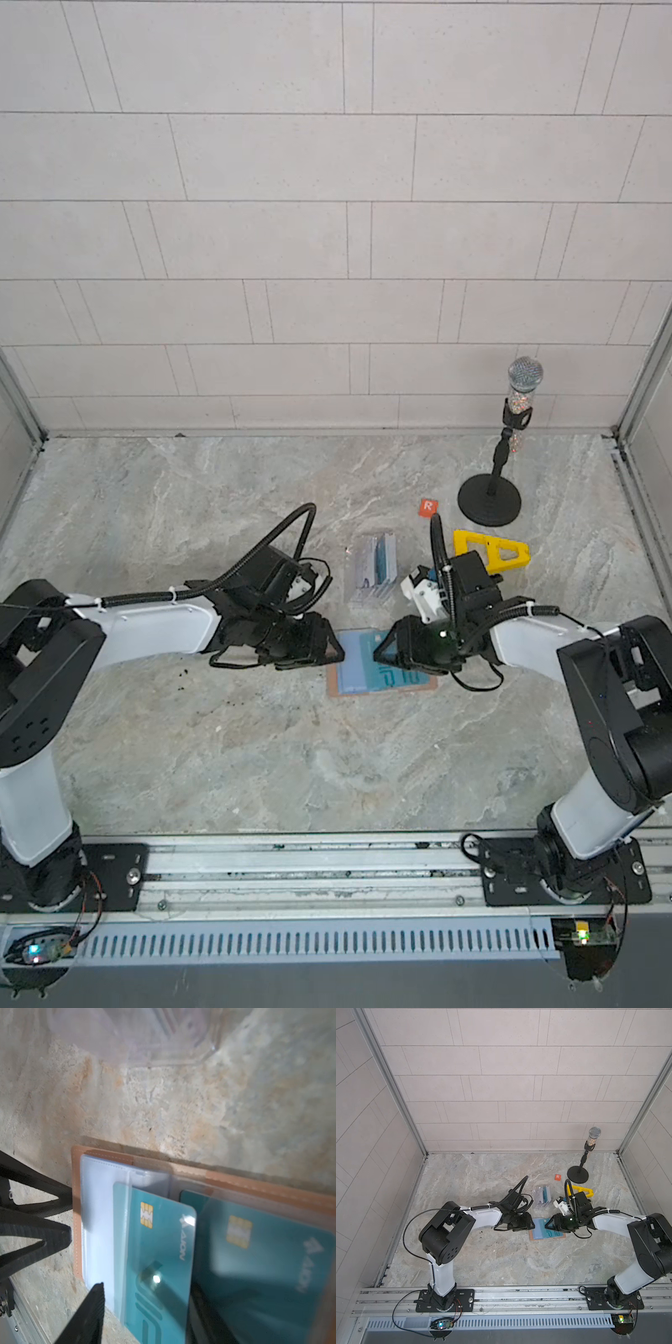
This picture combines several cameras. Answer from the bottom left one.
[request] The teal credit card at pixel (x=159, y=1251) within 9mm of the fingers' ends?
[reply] No
